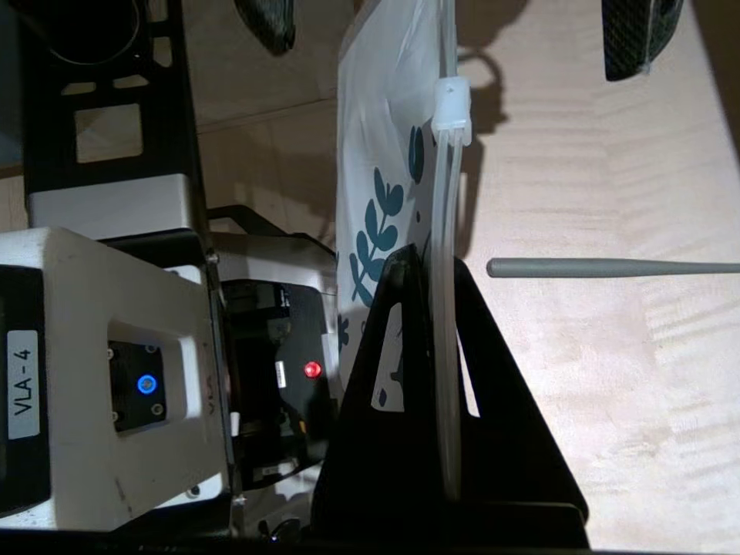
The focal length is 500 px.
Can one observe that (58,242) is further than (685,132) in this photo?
No

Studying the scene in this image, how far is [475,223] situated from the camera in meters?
0.295

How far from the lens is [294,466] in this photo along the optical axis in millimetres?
842

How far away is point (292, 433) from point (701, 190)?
2.297 feet

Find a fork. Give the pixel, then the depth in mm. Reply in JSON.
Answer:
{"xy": [625, 268], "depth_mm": 280}

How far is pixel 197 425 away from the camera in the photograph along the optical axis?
1.229ft

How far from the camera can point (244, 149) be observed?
118.5 centimetres

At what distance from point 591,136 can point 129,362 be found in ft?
1.351

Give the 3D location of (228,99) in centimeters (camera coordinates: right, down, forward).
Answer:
(-34.0, -43.2, 121.8)

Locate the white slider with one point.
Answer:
(452,104)

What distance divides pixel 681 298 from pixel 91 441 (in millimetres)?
311

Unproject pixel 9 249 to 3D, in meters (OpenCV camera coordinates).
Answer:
(-0.150, -0.012, 0.211)

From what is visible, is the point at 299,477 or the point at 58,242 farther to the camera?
the point at 299,477

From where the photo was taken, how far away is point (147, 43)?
0.483 meters

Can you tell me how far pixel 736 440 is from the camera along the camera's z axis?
26.3 centimetres

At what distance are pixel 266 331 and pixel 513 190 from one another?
65.2 centimetres

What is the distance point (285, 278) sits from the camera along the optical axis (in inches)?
32.99

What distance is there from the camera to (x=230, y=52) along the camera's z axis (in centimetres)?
124.3
